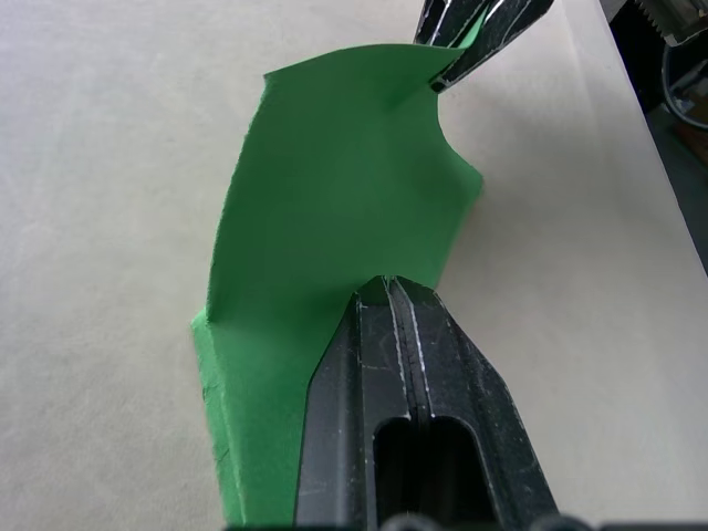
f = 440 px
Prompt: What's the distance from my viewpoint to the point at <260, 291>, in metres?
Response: About 0.089 metres.

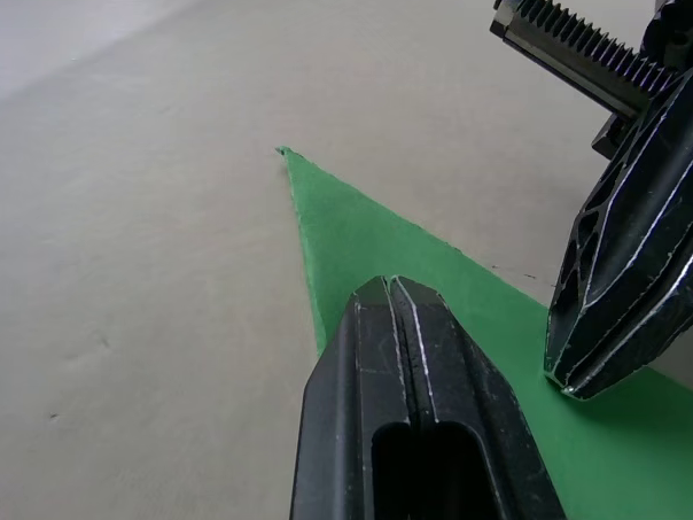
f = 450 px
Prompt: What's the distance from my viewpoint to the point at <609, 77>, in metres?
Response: About 0.114 metres.

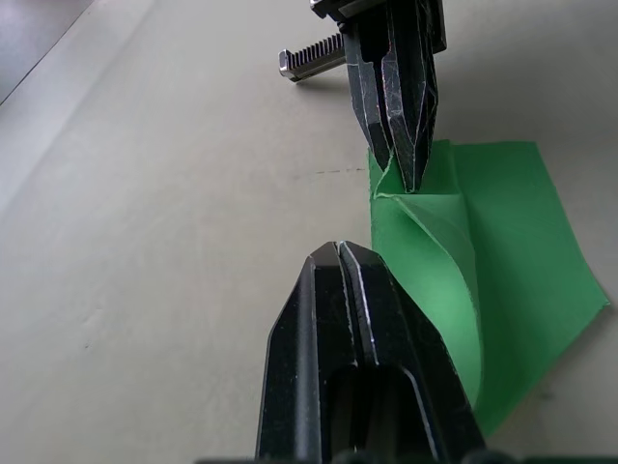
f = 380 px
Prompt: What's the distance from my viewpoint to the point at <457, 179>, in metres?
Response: About 0.154 metres.

